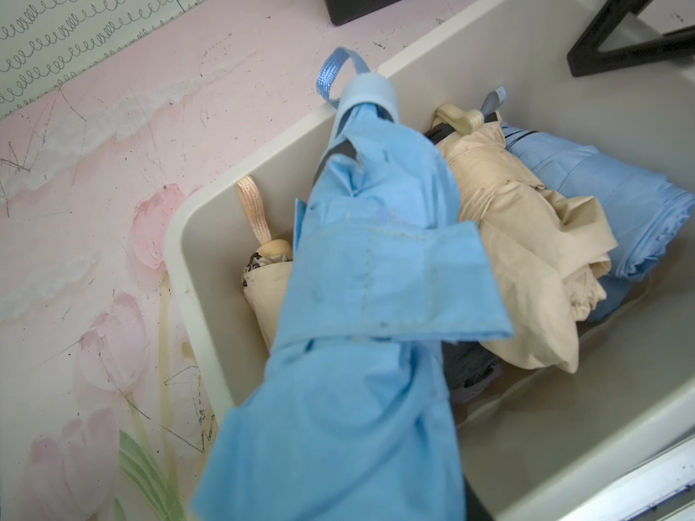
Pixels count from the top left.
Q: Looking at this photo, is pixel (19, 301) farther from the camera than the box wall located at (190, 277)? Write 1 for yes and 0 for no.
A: 1
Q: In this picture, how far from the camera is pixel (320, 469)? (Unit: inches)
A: Pixel (320, 469) sits about 2.3 inches away.
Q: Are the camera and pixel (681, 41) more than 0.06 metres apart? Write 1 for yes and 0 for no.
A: 1
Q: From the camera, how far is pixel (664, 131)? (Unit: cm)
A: Roughly 15.3 centimetres.
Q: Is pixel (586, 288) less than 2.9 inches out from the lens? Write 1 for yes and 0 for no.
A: 0
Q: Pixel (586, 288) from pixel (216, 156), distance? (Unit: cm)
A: The distance is about 40.0 centimetres.
